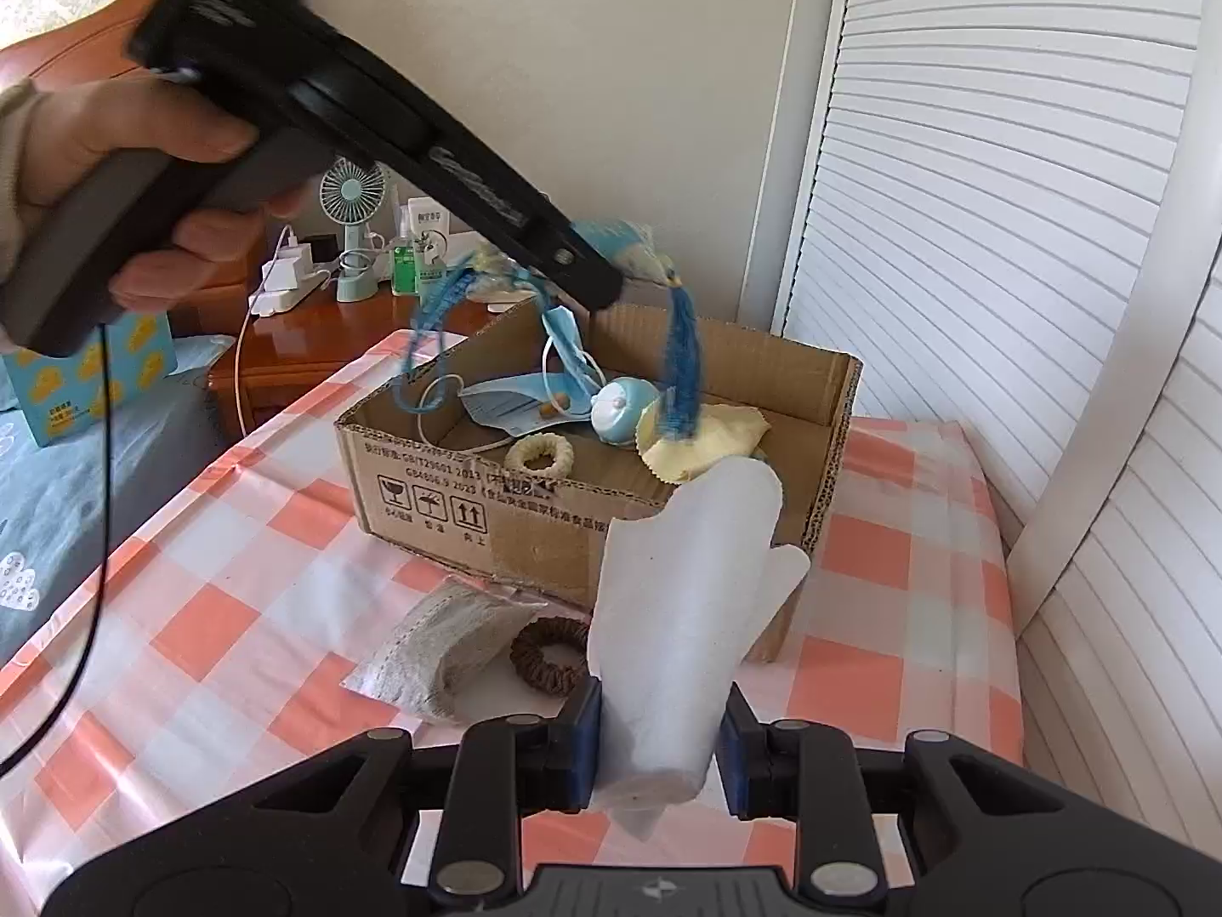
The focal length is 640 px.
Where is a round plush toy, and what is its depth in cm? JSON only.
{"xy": [616, 411], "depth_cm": 37.5}
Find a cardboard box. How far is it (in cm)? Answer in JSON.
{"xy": [484, 519], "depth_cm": 30.0}
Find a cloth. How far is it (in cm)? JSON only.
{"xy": [252, 592], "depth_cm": 30.5}
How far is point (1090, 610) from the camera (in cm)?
32.3
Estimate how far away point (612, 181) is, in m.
0.887
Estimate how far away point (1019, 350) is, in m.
0.436
